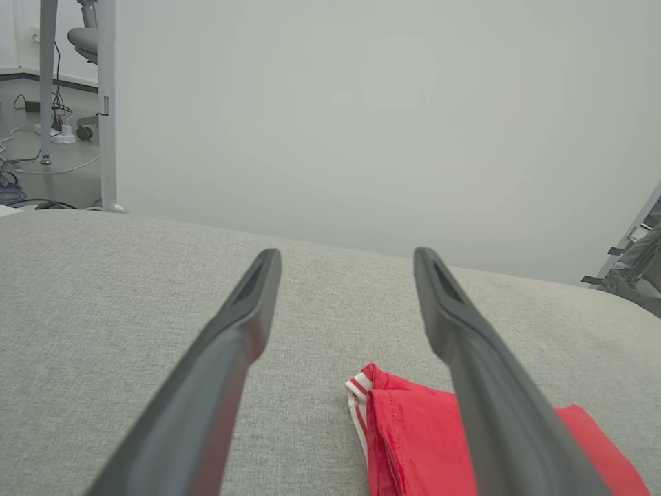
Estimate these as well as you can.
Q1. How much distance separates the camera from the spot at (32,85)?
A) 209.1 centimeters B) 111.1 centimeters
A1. A)

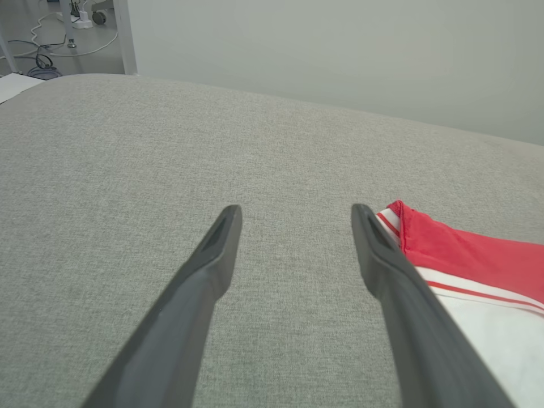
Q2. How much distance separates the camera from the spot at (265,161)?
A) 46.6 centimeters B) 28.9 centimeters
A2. B)

